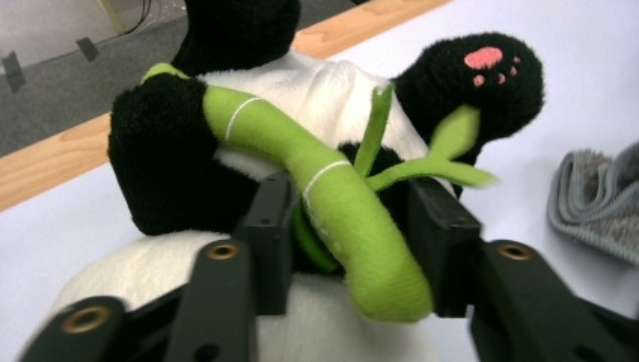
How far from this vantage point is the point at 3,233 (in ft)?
0.643

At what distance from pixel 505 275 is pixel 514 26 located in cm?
35.0

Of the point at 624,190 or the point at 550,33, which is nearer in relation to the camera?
the point at 624,190

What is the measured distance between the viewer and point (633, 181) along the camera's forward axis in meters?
0.175

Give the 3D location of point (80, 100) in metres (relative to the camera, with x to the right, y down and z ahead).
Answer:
(-0.801, -0.271, 1.087)

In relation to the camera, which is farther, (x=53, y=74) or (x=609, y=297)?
(x=53, y=74)

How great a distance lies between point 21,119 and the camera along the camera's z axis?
3.383ft

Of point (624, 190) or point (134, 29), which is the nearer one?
point (624, 190)

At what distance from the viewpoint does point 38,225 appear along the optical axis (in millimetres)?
200

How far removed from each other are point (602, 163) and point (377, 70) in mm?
171

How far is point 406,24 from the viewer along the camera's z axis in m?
0.317

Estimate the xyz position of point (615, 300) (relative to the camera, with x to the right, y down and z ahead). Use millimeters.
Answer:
(173, 70, 190)

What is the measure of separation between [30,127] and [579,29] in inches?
53.55

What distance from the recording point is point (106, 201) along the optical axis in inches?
8.27

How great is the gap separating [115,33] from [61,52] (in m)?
0.203

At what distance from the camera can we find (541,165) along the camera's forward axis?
9.39 inches

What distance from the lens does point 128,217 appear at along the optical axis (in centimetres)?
20.5
